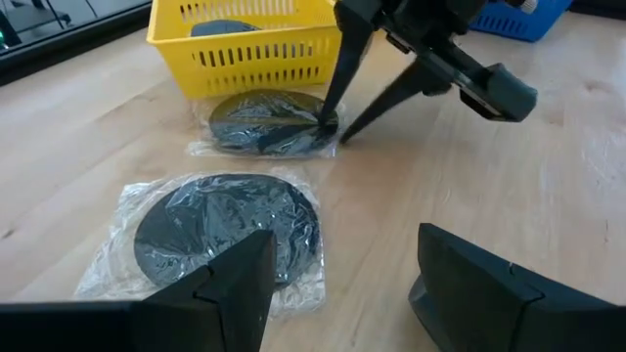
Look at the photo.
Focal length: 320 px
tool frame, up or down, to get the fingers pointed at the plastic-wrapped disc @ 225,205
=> Move the gripper down.
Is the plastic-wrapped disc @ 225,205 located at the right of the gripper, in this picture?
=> no
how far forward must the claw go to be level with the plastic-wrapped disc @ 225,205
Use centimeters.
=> Close to 7.3 cm.
